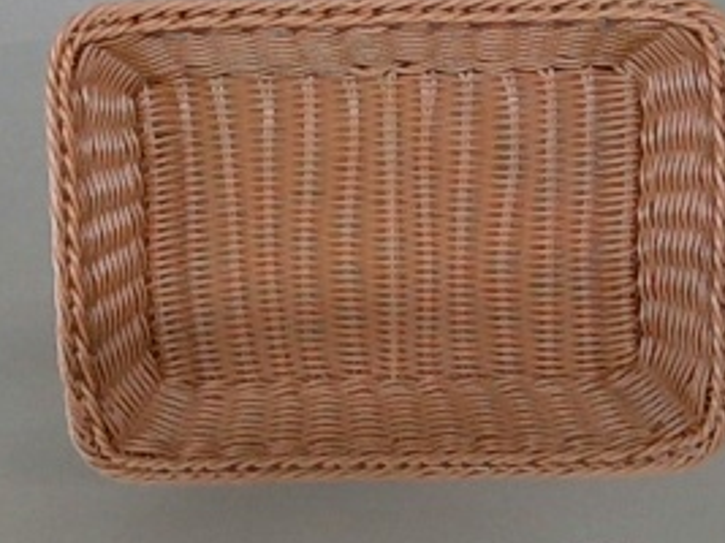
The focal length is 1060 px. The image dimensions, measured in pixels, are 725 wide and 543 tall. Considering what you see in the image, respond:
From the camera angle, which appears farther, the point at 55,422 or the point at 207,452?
the point at 55,422

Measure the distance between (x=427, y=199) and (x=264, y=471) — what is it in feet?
0.56

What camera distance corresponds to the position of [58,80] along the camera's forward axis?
50.9 cm

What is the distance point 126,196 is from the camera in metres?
0.56

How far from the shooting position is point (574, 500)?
62.1cm

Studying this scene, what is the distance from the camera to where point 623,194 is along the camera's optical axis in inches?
23.02

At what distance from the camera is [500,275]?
0.59m

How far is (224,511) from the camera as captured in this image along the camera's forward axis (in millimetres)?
617

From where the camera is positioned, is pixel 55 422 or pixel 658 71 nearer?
pixel 658 71

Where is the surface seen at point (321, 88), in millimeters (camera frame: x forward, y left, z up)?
(570, 23, 101)

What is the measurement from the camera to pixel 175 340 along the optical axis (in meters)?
0.59

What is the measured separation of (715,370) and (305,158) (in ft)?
0.79

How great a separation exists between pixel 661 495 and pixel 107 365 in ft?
1.05

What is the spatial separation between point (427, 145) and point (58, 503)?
0.29 meters

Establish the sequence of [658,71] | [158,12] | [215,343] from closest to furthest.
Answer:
1. [158,12]
2. [658,71]
3. [215,343]

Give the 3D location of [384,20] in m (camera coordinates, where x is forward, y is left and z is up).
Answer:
(0.506, -0.010, 0.123)

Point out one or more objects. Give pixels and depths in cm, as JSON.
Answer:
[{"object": "brown wicker basket", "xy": [397, 14], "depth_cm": 50.5}]

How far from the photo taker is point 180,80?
0.57 m
